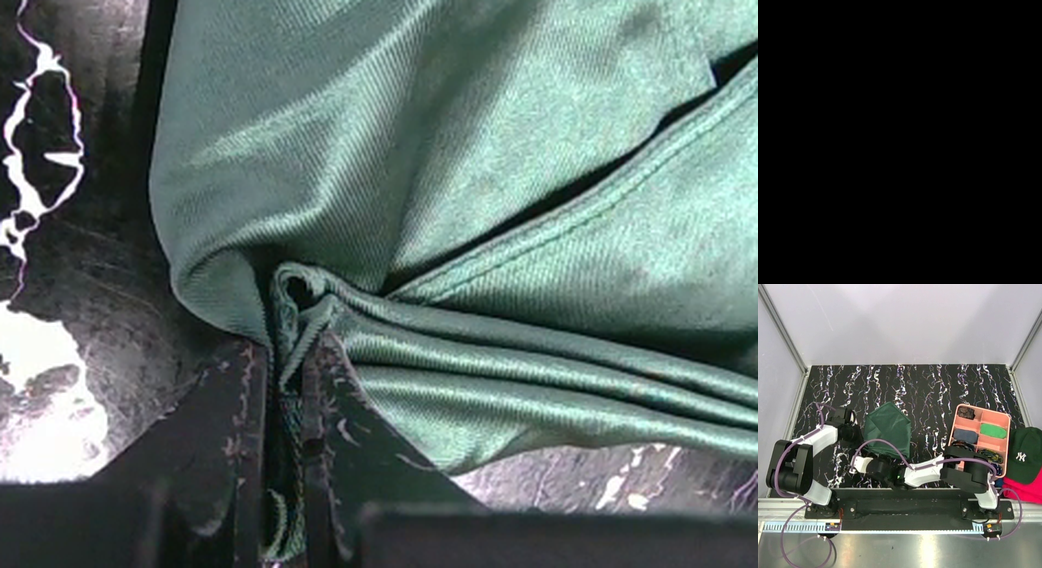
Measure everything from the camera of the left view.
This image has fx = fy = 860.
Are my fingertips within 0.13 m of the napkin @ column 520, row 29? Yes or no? Yes
